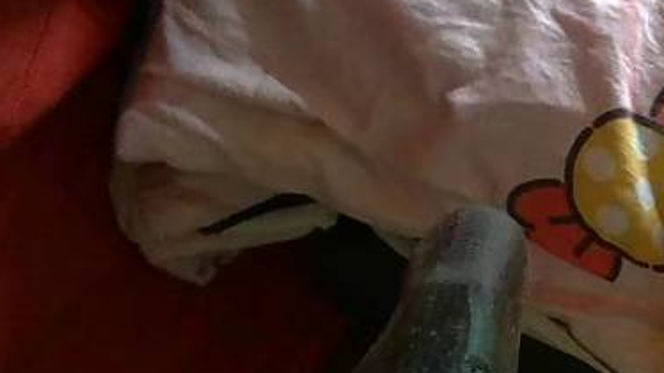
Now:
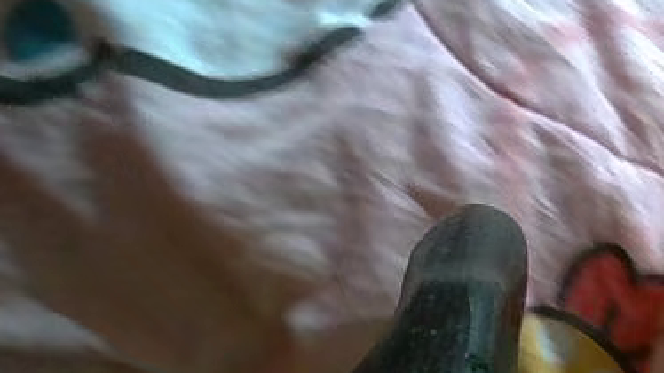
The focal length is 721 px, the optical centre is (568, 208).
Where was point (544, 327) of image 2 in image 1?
[638, 132]
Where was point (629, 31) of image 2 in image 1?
out of view
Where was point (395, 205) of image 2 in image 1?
[542, 22]
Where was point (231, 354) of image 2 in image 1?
[398, 123]
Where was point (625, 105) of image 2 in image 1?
out of view
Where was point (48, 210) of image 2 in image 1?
out of view
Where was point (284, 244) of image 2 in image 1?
[456, 39]
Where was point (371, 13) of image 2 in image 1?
out of view
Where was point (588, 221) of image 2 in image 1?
out of view
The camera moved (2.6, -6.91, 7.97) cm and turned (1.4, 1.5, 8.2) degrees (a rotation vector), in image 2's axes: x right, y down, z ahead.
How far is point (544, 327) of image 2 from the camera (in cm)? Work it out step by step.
Same point in image 1: (638, 132)
Lens distortion: small
Corrected for the turn = (638, 132) rotated by (-1.4, -1.5, -8.2) degrees = (609, 142)
Shift in y = 142 − 327 = -185 px
Pixels from centre = 142 − 208 = -66 px
Depth = (focal length × move down − pixels from centre × move ahead) ÷ shift = (721 × (-6.91) − (-66) × 7.97) ÷ (-185) = (-4982.11 − (-526.02)) ÷ (-185) = -4456.09 ÷ (-185) = 24.1 cm
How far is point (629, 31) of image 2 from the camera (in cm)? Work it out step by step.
Same point in image 1: out of view, so can't triangulate
Estimated depth ≈ 27.9 cm
